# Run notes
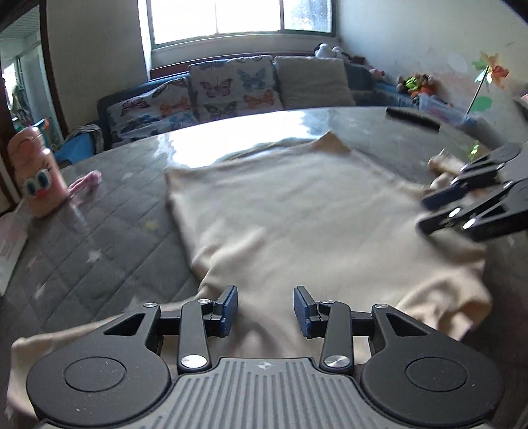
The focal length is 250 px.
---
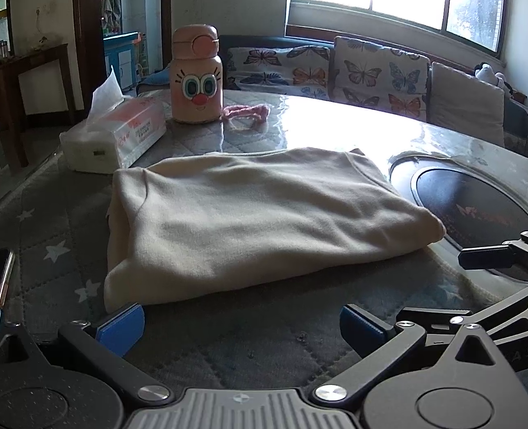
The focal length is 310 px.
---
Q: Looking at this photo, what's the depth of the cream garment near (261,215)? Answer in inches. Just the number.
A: 9.5
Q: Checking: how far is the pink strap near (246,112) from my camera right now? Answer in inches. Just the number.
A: 18.1
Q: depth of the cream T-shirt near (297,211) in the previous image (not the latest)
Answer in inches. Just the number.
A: 10.6
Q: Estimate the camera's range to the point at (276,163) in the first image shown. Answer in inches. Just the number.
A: 14.0
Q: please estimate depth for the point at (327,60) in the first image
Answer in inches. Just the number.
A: 63.0
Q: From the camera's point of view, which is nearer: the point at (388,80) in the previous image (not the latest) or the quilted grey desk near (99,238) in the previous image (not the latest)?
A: quilted grey desk near (99,238) in the previous image (not the latest)
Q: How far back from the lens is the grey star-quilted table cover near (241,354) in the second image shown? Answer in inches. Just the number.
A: 6.6
